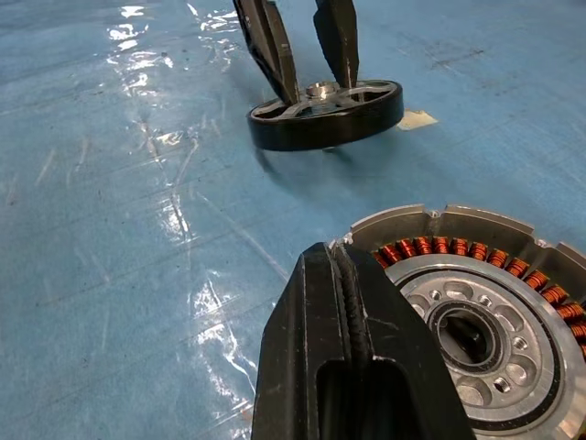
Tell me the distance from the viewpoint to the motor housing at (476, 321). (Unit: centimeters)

10.9 centimeters

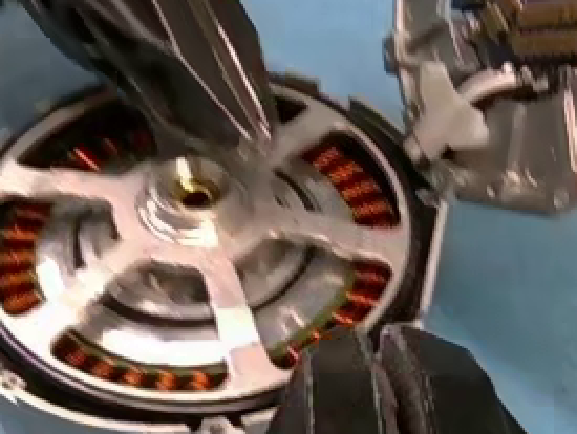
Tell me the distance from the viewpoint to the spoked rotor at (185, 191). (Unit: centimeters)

15.5 centimeters

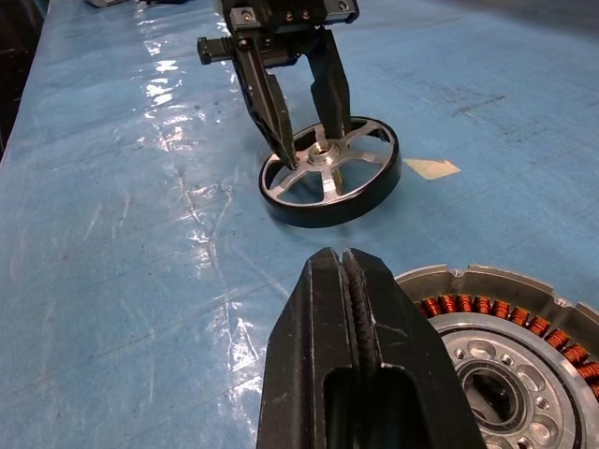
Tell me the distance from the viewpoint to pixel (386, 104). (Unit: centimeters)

32.4 centimeters

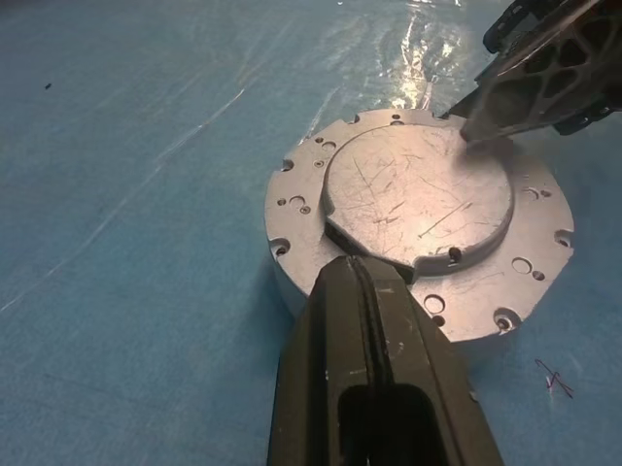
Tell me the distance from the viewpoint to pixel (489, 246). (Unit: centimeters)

10.5 centimeters

